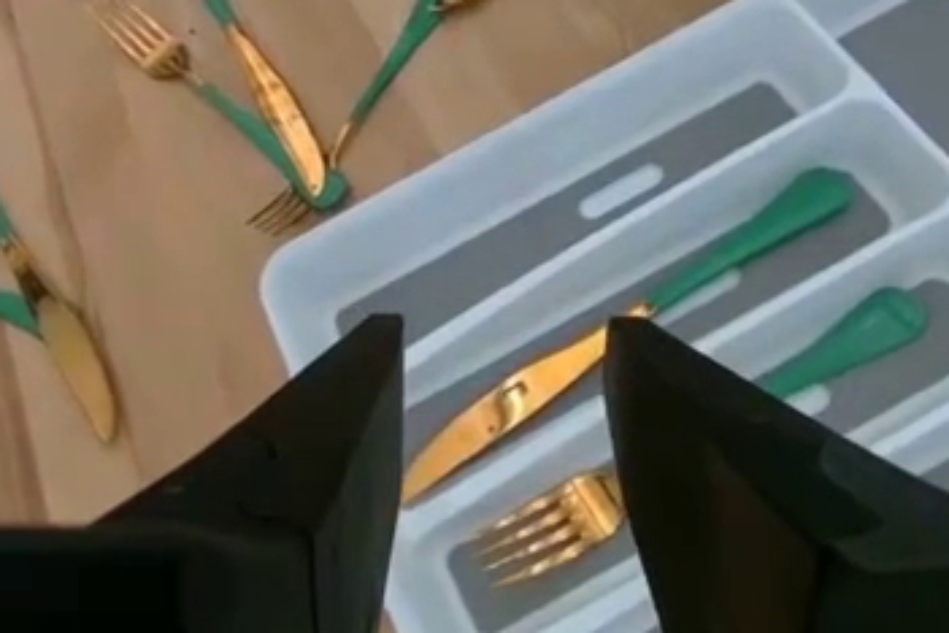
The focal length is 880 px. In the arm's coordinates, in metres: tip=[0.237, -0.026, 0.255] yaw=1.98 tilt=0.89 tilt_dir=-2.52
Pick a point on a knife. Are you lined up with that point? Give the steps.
Knife: at (63, 334)
Where the gripper would land if lowered straight down: (626, 567)
Gap right in the image ≈ -0.259 m
Gap up in the image ≈ 0.110 m
Image right, in the arm's axes = (cos(yaw), sin(yaw)) = (cos(1.98), sin(1.98)) = (-0.398, 0.917)
Image up, in the arm's axes = (-sin(yaw), cos(yaw)) = (-0.917, -0.398)
Move = gap right · image right + gap up · image up = -0.259 · (-0.398, 0.917) + 0.110 · (-0.917, -0.398) = (0.002, -0.281) m
Target = tip + move = (0.237, -0.026) + (0.002, -0.281) = (0.239, -0.307) m
Distance to move = √(0.002² + (-0.281)²) = 0.281 m
Lined up (within 0.02 m)? 0.281 ≥ 0.02, so no
